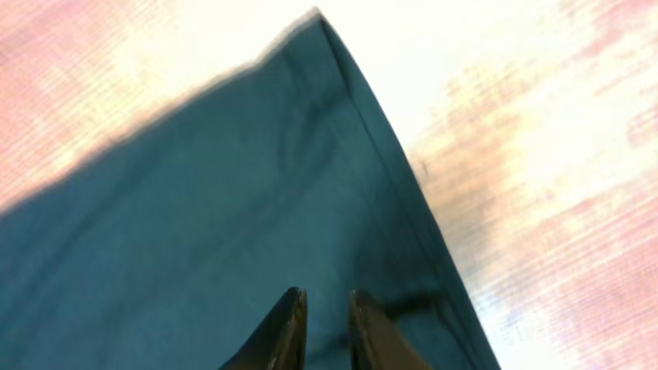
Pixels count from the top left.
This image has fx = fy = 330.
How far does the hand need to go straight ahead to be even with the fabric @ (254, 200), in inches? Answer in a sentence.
That'd be 4.5 inches.
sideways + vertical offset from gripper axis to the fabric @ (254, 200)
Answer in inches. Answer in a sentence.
You'd move 1.8 inches left and 1.0 inches down.
